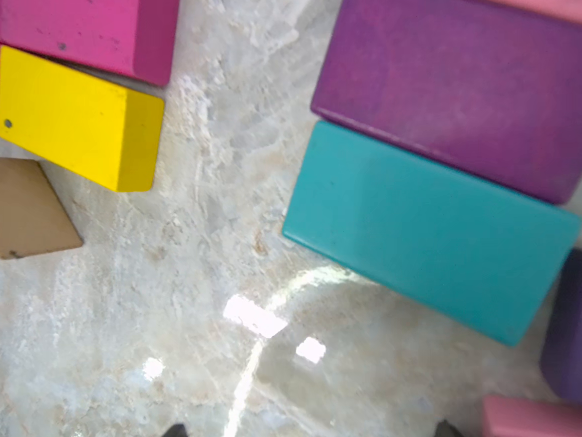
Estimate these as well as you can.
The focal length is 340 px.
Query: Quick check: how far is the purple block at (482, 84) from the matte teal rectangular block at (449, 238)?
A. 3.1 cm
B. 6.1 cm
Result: A
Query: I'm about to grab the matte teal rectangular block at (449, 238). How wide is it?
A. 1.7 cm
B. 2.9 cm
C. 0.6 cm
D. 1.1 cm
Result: B
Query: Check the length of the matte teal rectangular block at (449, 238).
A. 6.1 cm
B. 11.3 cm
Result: A
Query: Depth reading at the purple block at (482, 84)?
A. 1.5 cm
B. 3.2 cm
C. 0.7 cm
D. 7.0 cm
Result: D
